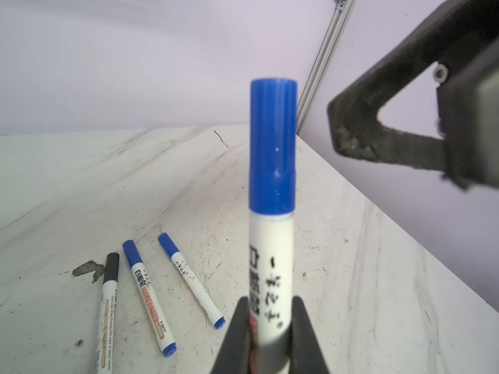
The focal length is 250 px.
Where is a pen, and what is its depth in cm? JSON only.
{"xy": [162, 332], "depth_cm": 25.3}
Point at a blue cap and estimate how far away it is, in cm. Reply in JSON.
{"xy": [167, 244], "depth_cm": 33.1}
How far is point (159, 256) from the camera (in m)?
0.326
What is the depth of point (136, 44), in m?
0.427
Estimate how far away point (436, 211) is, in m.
0.593
